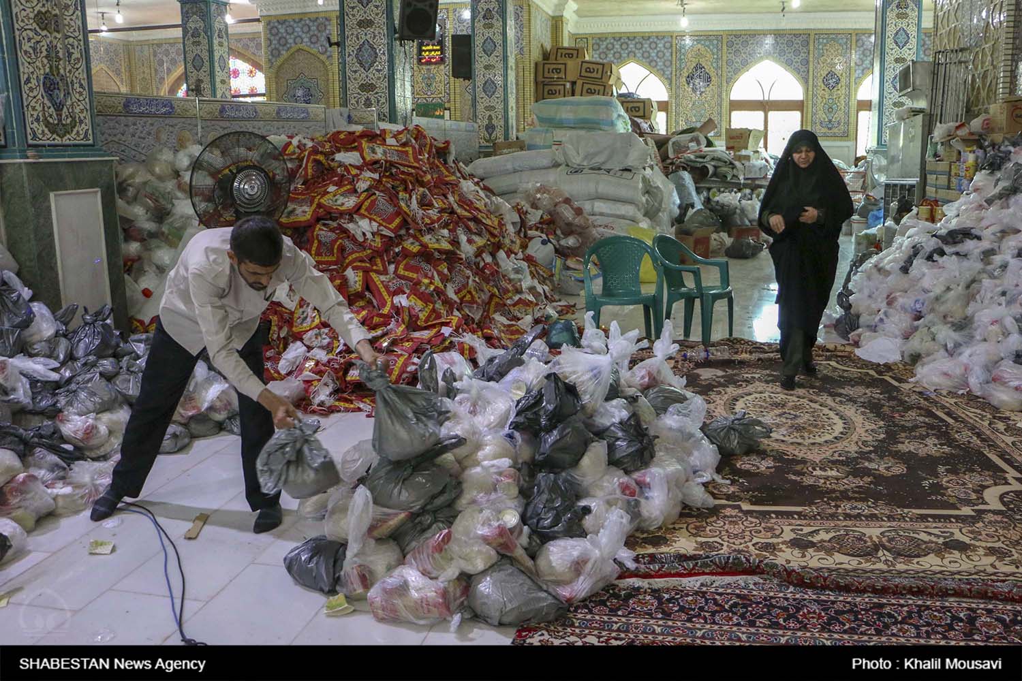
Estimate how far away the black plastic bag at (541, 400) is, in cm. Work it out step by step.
Edges: (518, 431), (571, 383)
True size ≈ 26.4 cm
Apparent size = √((571 - 518)² + (431 - 383)²) = 72 px
Focal length ≈ 890 px
Distance = focal length × true size / apparent size = 890 × 26.4 / 72 = 326.3 cm
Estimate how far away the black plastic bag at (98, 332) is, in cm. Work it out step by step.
Edges: (102, 307), (102, 358)
True size ≈ 27.3 cm
Apparent size = 358 - 307 = 51 px
Distance = focal length × true size / apparent size = 890 × 27.3 / 51 = 476.4 cm
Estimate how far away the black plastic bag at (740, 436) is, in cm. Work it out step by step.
Edges: (710, 441), (768, 425)
True size ≈ 27.1 cm
Apparent size = √((768 - 710)² + (441 - 425)²) = 60 px
Distance = focal length × true size / apparent size = 890 × 27.1 / 60 = 402.0 cm
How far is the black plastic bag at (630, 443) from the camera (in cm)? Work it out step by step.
Edges: (616, 422), (641, 469)
True size ≈ 20.4 cm
Apparent size = √((641 - 616)² + (469 - 422)²) = 53 px
Distance = focal length × true size / apparent size = 890 × 20.4 / 53 = 342.6 cm
